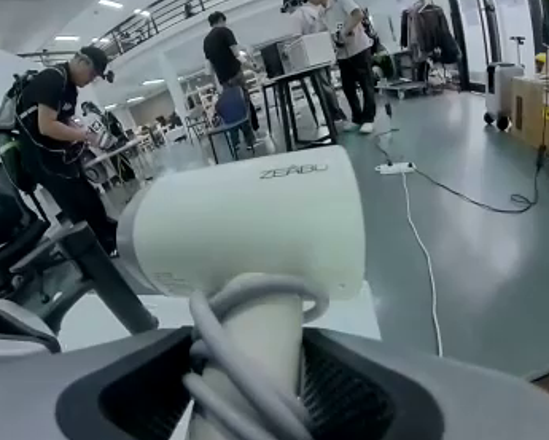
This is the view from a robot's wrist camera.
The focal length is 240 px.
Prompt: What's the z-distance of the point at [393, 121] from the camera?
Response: Approx. 2.35 meters.

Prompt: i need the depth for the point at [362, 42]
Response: Approx. 1.87 meters.

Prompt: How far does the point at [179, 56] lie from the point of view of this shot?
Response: Approx. 4.74 meters.

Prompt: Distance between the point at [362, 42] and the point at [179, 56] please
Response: Approx. 4.78 meters.

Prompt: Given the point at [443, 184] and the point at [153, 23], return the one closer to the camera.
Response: The point at [443, 184].

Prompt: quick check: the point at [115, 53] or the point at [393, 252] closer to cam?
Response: The point at [393, 252].

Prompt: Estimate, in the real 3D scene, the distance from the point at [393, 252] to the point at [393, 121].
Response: Approx. 2.01 meters.

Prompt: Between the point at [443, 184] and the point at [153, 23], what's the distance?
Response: Approx. 6.70 meters.

